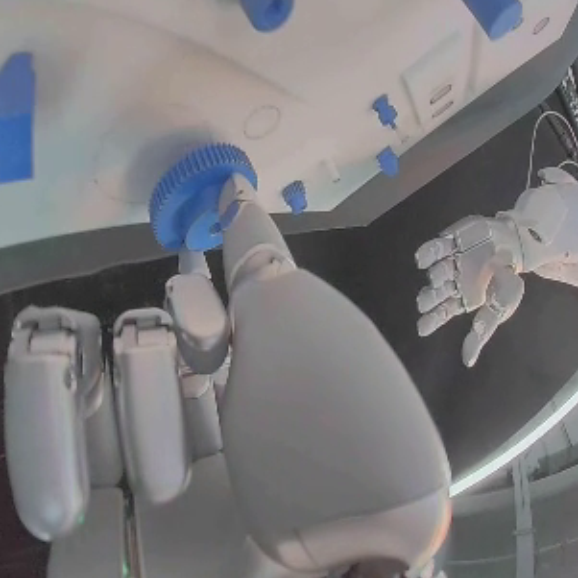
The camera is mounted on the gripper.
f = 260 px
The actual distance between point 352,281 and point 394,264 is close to 17 cm.
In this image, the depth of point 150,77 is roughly 8 cm.
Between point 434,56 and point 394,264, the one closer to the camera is point 434,56.
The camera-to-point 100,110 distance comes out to 7 cm.
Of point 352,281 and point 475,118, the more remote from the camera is point 352,281.
